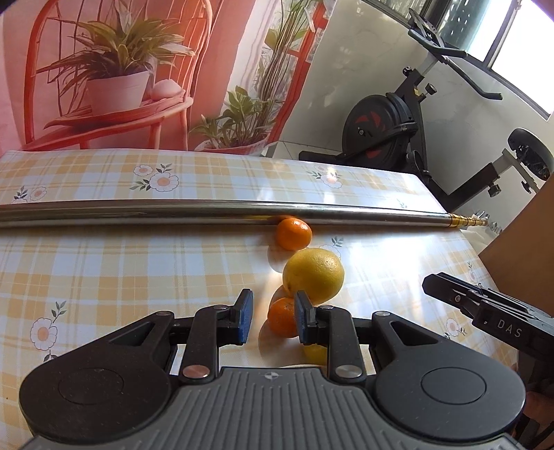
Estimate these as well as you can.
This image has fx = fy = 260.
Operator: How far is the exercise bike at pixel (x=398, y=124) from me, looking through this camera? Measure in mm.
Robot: Maybe 1002mm.
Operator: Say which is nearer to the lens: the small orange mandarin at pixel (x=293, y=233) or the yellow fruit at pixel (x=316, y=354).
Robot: It's the yellow fruit.
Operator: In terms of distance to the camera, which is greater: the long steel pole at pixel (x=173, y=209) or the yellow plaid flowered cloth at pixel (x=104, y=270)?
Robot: The long steel pole.
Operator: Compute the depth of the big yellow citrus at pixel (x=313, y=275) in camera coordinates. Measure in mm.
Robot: 225mm or so.
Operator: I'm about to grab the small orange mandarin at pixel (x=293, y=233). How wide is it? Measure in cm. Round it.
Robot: It's about 4cm across.
